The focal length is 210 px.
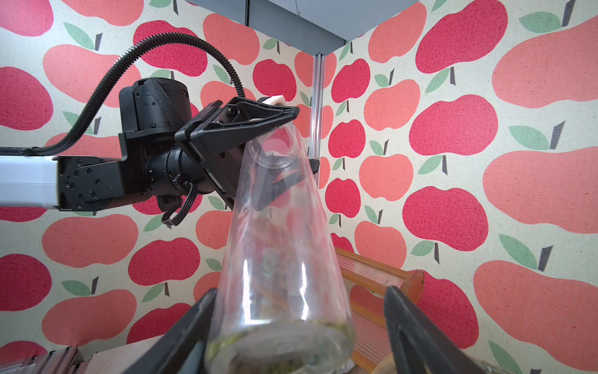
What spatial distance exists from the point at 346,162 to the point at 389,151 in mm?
176

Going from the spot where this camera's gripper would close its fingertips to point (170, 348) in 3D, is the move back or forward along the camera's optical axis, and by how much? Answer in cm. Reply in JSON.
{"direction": "back", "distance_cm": 3.4}

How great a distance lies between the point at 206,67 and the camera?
69.2 cm

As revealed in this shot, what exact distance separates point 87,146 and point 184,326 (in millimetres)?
730

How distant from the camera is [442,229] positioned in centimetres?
51.5

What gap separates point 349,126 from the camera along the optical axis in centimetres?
79.9

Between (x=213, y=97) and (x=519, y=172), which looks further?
(x=213, y=97)

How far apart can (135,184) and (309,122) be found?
0.785 meters

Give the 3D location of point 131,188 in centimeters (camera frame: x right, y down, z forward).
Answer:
(-16.6, 0.7, 20.5)

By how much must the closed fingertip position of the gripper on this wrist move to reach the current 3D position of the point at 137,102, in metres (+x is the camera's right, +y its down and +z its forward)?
(-0.170, -0.126, 0.121)

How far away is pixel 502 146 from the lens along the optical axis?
0.437 meters

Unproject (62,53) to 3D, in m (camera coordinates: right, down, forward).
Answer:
(-0.597, -0.297, 0.524)

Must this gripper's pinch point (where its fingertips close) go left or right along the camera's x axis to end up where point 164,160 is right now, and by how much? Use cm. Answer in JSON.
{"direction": "left", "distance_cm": 14.0}

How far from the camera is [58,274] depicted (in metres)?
0.552

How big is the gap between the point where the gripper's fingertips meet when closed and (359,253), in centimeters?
68.2

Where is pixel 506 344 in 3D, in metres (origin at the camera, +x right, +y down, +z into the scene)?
(0.404, 0.299, 0.408)

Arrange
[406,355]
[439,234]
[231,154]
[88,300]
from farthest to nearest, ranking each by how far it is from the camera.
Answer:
[88,300]
[439,234]
[231,154]
[406,355]

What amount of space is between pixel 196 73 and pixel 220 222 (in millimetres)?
472

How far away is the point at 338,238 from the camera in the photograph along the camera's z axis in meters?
0.805

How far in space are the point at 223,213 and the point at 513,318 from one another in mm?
784

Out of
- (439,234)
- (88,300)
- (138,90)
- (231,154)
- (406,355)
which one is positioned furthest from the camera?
(88,300)

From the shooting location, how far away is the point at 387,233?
63.6 centimetres

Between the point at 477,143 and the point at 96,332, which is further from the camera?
the point at 96,332

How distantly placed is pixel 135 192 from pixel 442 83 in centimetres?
67.6

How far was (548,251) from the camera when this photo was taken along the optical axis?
14.75 inches

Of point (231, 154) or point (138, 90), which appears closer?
point (231, 154)

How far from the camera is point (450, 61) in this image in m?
0.531
